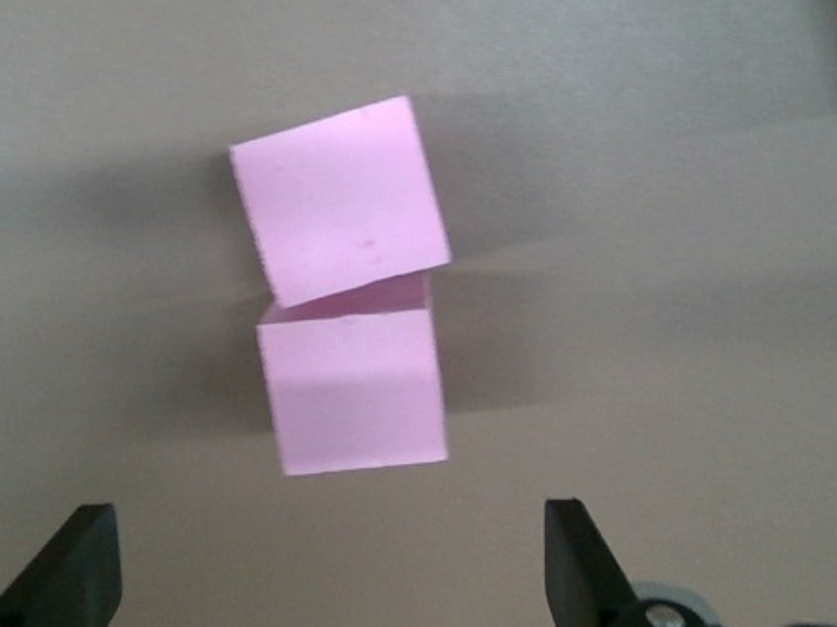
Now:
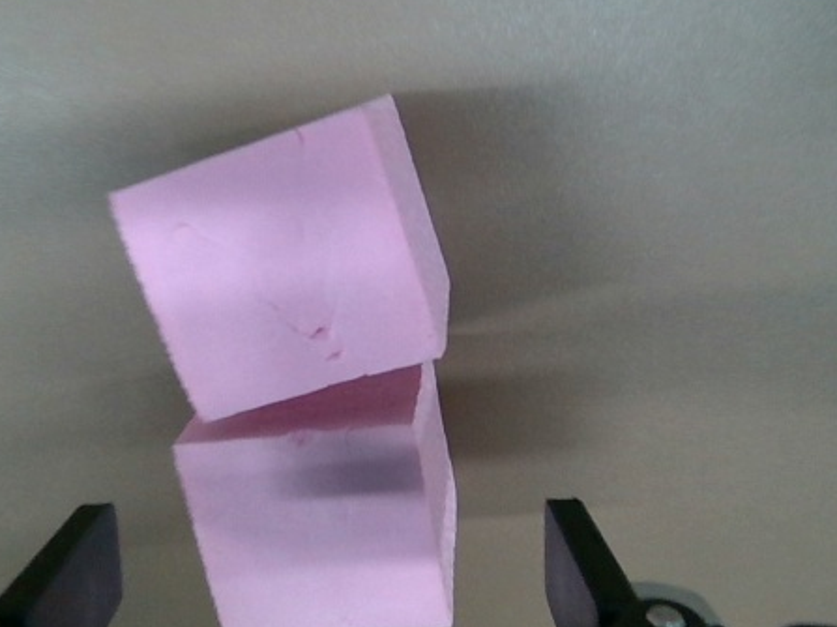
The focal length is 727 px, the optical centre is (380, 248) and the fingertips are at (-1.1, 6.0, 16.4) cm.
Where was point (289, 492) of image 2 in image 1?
[338, 357]
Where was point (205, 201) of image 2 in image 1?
[295, 153]
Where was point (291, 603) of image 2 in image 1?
[334, 443]
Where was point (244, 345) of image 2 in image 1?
[314, 253]
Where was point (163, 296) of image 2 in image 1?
[262, 217]
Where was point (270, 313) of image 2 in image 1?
[334, 231]
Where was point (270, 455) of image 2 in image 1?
[326, 330]
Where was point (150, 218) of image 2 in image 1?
[257, 163]
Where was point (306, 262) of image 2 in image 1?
[361, 197]
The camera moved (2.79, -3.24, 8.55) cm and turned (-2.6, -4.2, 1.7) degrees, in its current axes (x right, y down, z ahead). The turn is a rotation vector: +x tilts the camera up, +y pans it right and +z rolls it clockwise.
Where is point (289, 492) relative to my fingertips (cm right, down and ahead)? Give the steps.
In image 1: (338, 357)
Lens distortion: small
Corrected for the turn = (338, 357) rotated by (2.6, 4.2, -1.7) degrees = (394, 324)
Shift in y = 324 − 492 = -168 px
Pixels from centre = 324 − 248 = 76 px
Depth = (focal length × move down − pixels from centre × move ahead) / shift = (727 × (-3.24) − 76 × 8.55) / (-168) = (-2355.48 − 649.8) / (-168) = -3005.28 / (-168) = 17.9 cm
Right of the camera = (x − centre x) × depth / focal length = (289 − 380) × 17.9 / 727 = -2.2 cm
Down from the camera = (y − centre y) × depth / focal length = (492 − 248) × 17.9 / 727 = 6.0 cm
Offset = (right, down, depth) − fingertips = (-2.2, 6.0, 17.9) − (-1.1, 6.0, 16.4) = (-1.1, 0.0, 1.5) cm
If I closed now, would that point be between the fingertips? no
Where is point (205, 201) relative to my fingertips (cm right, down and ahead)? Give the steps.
In image 1: (295, 153)
Lens distortion: small
Corrected for the turn = (295, 153) rotated by (2.6, 4.2, -1.7) degrees = (345, 122)
Shift in x = 345 − 205 = 140 px
Pixels from centre = 345 − 380 = -35 px
Depth = (focal length × move right − pixels from centre × move ahead) / shift = (727 × 2.79 − (-35) × 8.55) / 140 = (2028.33 − (-299.25)) / 140 = 2327.58 / 140 = 16.6 cm
Right of the camera = (x − centre x) × depth / focal length = (205 − 380) × 16.6 / 727 = -4.0 cm
Down from the camera = (y − centre y) × depth / focal length = (201 − 248) × 16.6 / 727 = -1.1 cm
Offset = (right, down, depth) − fingertips = (-4.0, -1.1, 16.6) − (-1.1, 6.0, 16.4) = (-2.9, -7.1, 0.2) cm
If I closed now, would that point be between the fingertips? no
